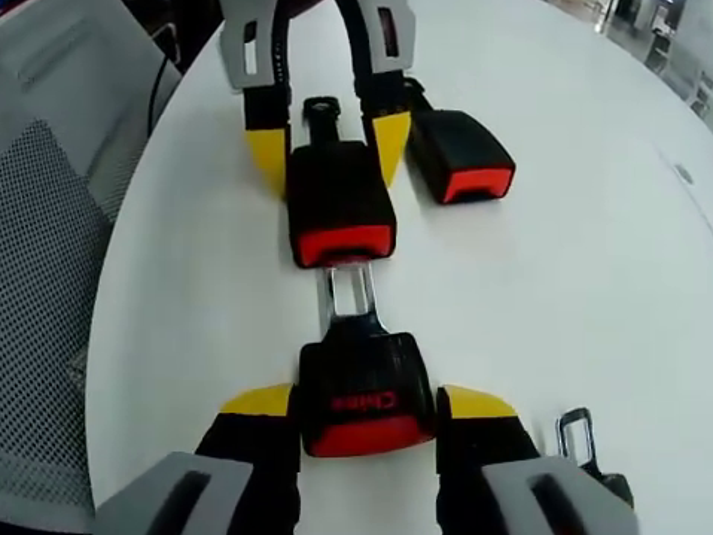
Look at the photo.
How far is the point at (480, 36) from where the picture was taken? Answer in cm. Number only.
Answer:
35.1
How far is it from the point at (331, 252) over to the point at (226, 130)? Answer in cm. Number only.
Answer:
16.2
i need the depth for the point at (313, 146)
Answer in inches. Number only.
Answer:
6.8
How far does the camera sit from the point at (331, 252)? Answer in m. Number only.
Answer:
0.151
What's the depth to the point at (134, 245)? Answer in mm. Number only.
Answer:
167
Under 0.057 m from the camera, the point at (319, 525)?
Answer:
no
